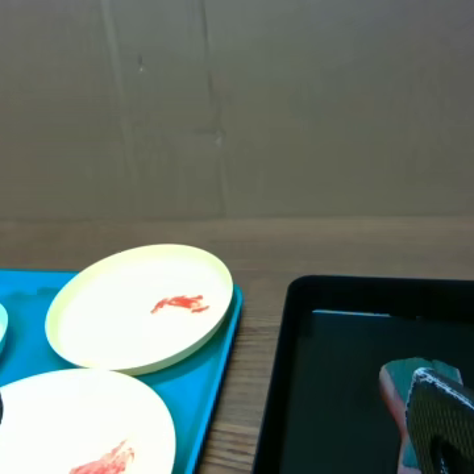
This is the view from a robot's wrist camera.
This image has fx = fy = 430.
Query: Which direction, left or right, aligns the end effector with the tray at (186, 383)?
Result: left
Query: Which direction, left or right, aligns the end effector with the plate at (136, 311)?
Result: left
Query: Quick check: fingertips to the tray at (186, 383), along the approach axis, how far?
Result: ~19.2 cm
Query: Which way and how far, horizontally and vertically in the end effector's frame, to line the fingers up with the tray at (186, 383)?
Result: left 1.4 cm, down 18.1 cm
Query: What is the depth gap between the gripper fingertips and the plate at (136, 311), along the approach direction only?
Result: ~29.1 cm
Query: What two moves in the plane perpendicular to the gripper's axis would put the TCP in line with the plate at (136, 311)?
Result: left 6.8 cm, down 18.0 cm
